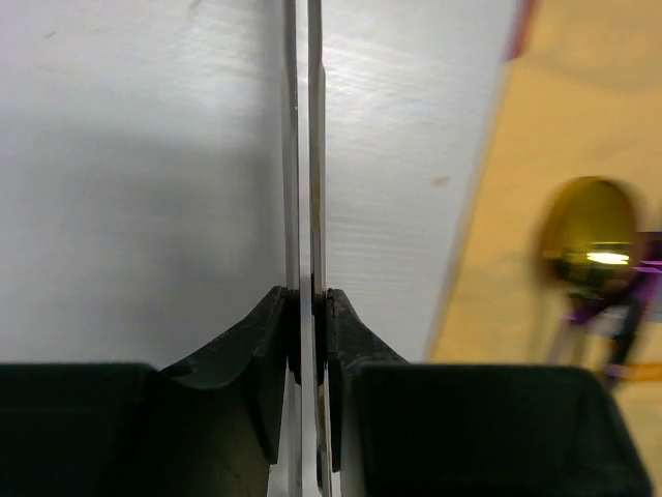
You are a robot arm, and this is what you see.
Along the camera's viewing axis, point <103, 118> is 13.8 centimetres out.
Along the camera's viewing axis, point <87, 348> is 15.8 centimetres out.
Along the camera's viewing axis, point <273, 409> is 10.5 centimetres out.
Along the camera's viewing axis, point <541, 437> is 3.0 centimetres out.
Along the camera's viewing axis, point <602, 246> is 17.6 centimetres out.
